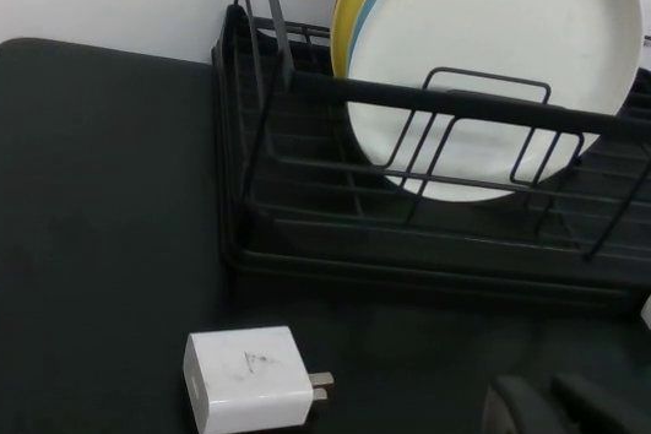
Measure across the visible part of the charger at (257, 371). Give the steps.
Physical size ≈ 5.1 cm
Opposite edges: (252, 328), (264, 431)
Apparent size = sqrt((264 - 252)^2 + (431 - 328)^2) = 104 px
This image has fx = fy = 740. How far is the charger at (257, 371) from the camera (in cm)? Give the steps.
Depth = focal length * physical size / apparent size = 740 * 5.1 / 104 = 36.3 cm
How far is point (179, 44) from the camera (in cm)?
69.8
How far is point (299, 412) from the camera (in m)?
0.362
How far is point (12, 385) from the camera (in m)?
0.362
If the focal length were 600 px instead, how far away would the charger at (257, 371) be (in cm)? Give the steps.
Depth = focal length * physical size / apparent size = 600 * 5.1 / 104 = 29.4 cm
